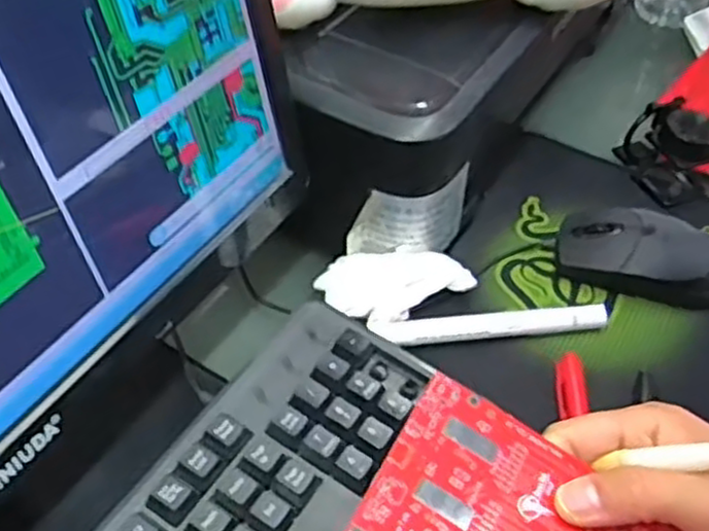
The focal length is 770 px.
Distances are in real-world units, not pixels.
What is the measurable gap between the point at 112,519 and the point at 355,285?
19.1cm

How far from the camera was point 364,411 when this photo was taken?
0.39 m

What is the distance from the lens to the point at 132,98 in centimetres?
32.2

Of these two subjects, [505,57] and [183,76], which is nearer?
[183,76]

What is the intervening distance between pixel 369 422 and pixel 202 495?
0.283 ft

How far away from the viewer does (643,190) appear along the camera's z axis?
0.55 metres

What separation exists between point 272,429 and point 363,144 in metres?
0.16

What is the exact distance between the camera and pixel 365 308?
463 millimetres

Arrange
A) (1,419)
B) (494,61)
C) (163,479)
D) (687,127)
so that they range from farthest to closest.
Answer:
1. (687,127)
2. (494,61)
3. (163,479)
4. (1,419)

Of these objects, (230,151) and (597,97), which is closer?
(230,151)

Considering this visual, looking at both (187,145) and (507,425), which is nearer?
(507,425)

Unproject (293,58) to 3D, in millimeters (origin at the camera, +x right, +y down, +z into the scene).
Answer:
(-34, -117, 435)

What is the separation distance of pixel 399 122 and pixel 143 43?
0.14 metres

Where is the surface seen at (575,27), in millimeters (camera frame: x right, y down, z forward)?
(168, -182, 583)

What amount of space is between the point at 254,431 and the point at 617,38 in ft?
1.93

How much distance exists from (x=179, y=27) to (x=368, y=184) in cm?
14.2

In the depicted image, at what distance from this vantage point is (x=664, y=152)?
0.52 meters

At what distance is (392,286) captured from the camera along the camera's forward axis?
463 millimetres

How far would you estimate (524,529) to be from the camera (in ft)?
0.93

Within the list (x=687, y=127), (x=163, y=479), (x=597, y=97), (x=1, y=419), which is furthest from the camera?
(x=597, y=97)

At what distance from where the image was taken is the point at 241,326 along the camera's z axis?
1.521ft

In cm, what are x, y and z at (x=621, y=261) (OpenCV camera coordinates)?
(16.3, -0.2, 46.8)

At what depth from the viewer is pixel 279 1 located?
426mm
